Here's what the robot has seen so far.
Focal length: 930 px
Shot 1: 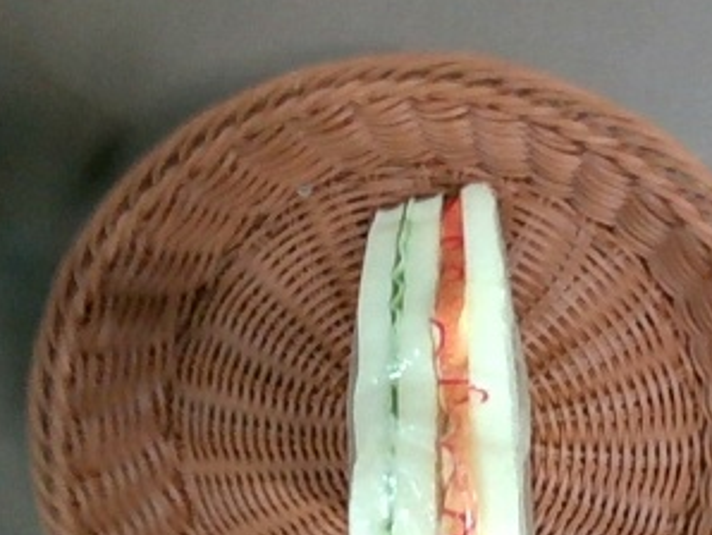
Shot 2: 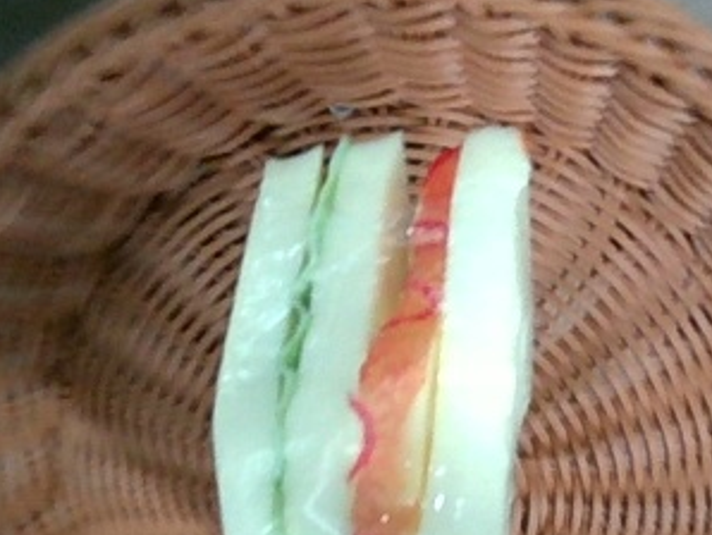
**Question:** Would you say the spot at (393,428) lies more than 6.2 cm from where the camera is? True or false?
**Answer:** True.

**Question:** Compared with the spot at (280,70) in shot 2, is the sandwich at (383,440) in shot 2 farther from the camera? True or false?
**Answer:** False.

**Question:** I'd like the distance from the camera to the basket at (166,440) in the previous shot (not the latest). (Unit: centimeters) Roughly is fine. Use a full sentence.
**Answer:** From where the picture was taken, the basket at (166,440) in the previous shot (not the latest) is about 39 cm away.

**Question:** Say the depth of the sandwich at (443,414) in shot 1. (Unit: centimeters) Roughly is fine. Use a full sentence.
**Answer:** The range from the camera to the sandwich at (443,414) in shot 1 is 27 cm.

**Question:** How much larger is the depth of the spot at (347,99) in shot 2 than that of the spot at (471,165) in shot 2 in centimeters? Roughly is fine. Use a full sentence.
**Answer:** Seen from the camera, the spot at (347,99) in shot 2 lies further off than the spot at (471,165) in shot 2 by about 9 cm.

